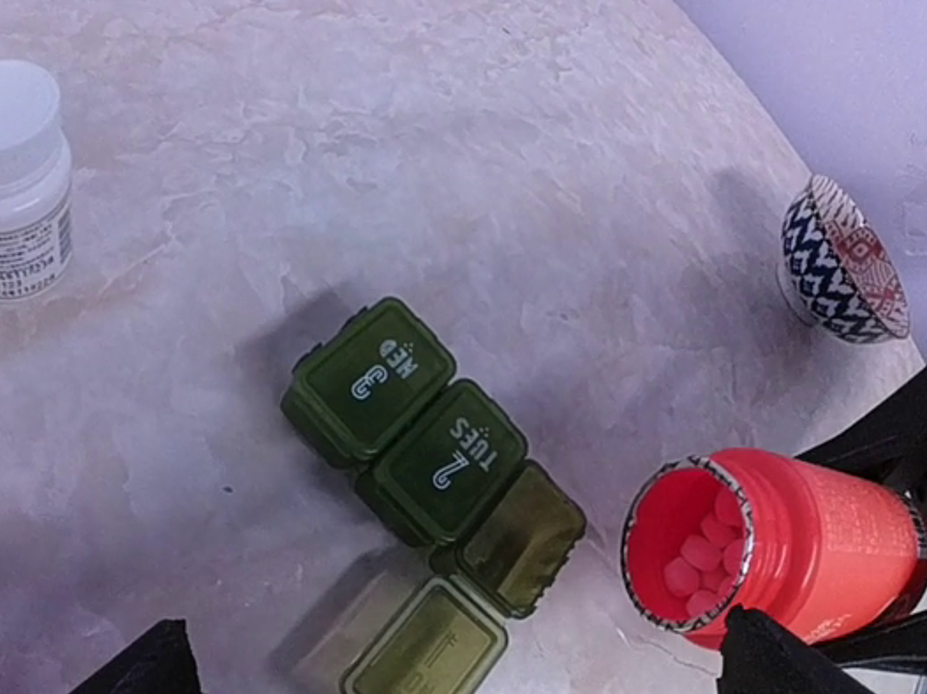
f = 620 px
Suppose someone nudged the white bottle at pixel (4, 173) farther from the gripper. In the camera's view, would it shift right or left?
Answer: Left
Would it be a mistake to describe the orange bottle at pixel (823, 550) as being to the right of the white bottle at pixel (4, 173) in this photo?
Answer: No
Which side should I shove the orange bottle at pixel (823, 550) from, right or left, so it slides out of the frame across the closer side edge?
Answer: Left
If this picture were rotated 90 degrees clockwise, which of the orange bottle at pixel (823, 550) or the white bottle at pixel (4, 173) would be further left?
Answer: The orange bottle
